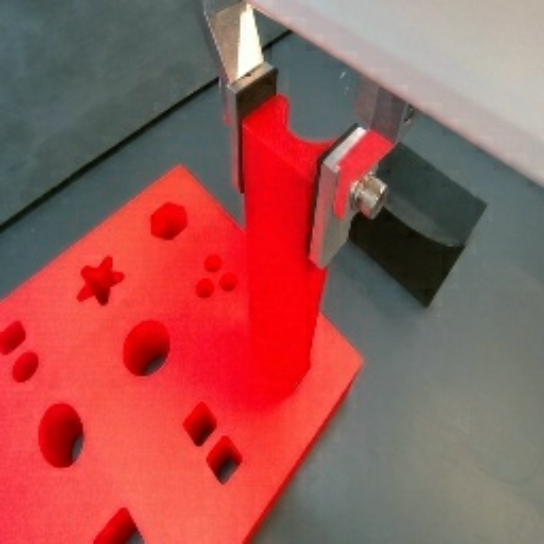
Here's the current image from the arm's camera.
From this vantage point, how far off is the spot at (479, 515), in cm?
Roughly 24.9 cm.
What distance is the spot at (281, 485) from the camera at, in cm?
It's about 22.0 cm away.
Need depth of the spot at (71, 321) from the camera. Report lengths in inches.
10.1 in or so.
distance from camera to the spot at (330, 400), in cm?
Its depth is about 23.6 cm.
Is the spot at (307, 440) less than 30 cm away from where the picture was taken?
yes
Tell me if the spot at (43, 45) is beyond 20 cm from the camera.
yes
